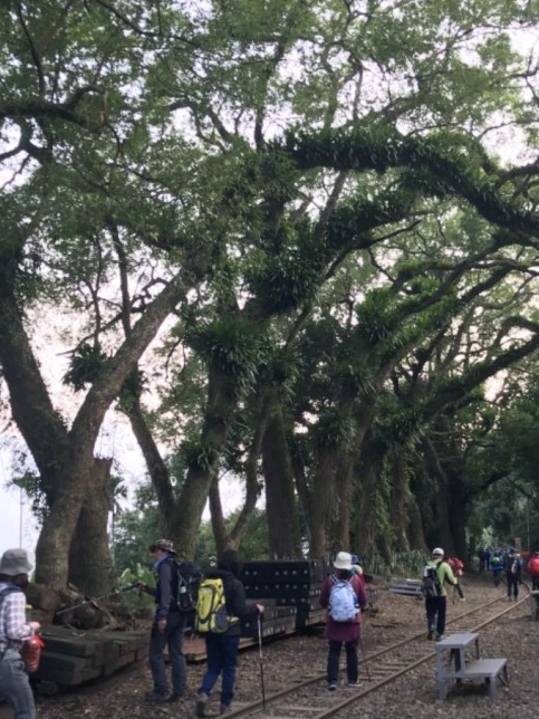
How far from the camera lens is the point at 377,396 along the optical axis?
2429 cm

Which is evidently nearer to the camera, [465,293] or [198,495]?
[198,495]

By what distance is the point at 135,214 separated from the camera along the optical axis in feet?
37.8

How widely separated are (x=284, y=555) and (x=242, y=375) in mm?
6596

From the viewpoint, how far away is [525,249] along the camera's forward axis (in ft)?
81.4

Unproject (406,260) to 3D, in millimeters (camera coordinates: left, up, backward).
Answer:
(-3952, 2835, -26375)

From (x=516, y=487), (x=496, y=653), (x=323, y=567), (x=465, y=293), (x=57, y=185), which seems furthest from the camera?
(x=516, y=487)

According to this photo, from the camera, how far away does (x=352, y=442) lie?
23024mm

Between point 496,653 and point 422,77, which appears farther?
point 422,77

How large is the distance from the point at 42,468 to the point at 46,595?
9.43 ft

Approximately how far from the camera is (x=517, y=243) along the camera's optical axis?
21473 mm

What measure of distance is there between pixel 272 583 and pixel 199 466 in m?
2.62

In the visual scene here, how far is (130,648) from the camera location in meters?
11.1

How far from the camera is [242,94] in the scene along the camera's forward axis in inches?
451

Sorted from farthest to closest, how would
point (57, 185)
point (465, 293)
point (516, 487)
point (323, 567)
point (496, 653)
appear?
point (516, 487) → point (465, 293) → point (323, 567) → point (496, 653) → point (57, 185)

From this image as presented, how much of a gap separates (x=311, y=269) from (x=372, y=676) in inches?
316

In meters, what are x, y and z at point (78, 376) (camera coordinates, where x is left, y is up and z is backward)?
(3.02, -0.28, -14.77)

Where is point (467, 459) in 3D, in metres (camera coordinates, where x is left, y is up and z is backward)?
(-9.02, -4.56, -41.31)

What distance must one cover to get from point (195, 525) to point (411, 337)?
10.6 meters

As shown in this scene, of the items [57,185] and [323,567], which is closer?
[57,185]

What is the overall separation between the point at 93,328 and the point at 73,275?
189 centimetres

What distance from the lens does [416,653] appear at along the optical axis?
46.7ft

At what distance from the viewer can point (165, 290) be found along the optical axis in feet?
43.8
